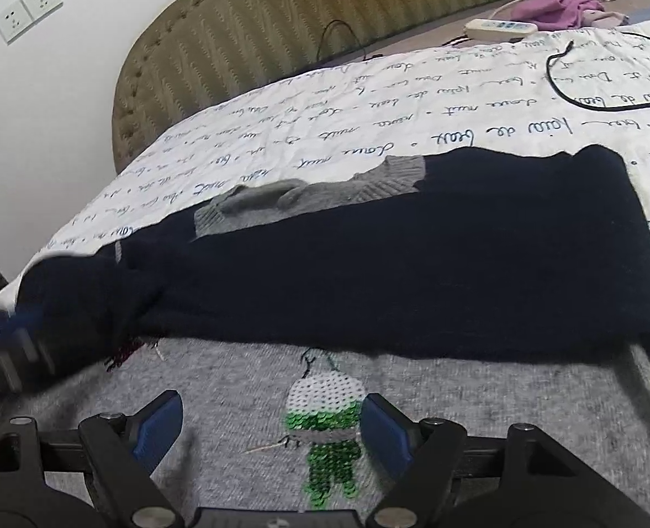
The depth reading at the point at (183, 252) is 28.8 cm.
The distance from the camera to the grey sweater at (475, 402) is 14.1 cm.
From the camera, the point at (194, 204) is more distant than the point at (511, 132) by 9.8 cm.
